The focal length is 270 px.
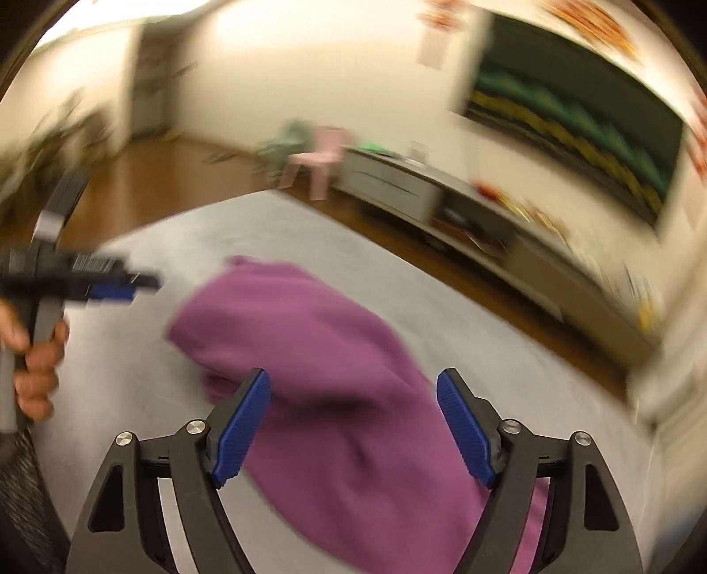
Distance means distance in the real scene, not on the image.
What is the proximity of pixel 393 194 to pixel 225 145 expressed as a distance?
8.089ft

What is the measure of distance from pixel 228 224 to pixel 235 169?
2034 mm

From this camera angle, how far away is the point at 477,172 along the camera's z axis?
1.380 metres

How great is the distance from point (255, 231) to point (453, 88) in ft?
4.942

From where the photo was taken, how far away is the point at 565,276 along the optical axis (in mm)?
1089

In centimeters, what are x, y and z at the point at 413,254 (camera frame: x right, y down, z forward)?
(34.9, -26.4, 158.2)

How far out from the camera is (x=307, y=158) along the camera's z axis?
5.858ft

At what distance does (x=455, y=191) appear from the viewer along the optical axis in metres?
1.345

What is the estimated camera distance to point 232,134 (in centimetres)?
245.0

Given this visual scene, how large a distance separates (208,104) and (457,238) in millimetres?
3508

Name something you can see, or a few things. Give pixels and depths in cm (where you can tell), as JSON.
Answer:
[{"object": "white sheet", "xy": [133, 389], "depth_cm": 23.6}, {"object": "purple garment", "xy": [336, 362]}, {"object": "dark board", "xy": [575, 115]}, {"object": "pink chair", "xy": [323, 159], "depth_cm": 179.8}, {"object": "low grey cabinet", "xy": [398, 186], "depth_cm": 145.8}]

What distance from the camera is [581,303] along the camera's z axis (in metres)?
1.070

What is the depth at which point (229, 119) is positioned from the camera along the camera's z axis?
2.388 metres

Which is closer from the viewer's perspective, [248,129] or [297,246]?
[297,246]

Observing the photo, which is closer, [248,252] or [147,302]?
[147,302]

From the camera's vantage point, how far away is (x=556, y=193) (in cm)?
113.9

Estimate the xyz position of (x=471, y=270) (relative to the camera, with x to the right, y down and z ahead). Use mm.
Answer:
(729, -180, 1588)

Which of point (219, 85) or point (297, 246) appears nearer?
point (297, 246)
